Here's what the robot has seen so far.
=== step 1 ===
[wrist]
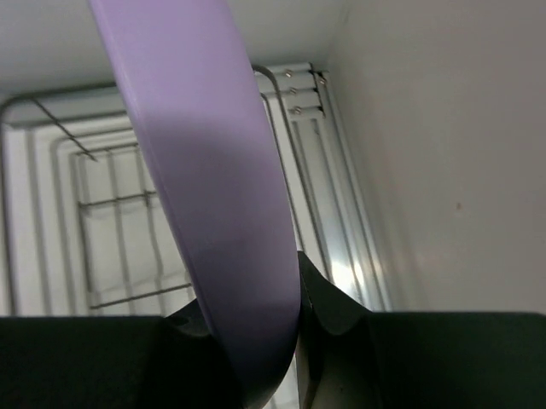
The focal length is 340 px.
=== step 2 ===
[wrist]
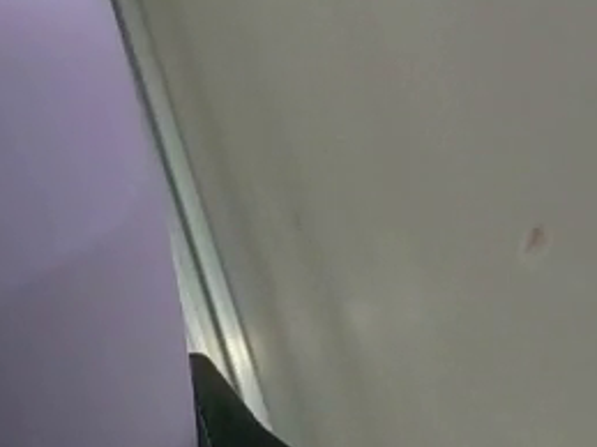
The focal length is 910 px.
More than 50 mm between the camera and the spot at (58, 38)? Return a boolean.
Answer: True
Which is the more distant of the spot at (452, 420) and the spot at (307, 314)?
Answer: The spot at (307, 314).
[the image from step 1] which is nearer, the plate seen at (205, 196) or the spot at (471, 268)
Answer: The plate seen at (205, 196).
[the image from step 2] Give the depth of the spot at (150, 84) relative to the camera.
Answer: 384 mm.
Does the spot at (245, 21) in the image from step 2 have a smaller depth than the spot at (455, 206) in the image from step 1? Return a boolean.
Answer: False
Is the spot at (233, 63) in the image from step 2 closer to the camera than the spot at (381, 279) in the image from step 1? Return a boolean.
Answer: True
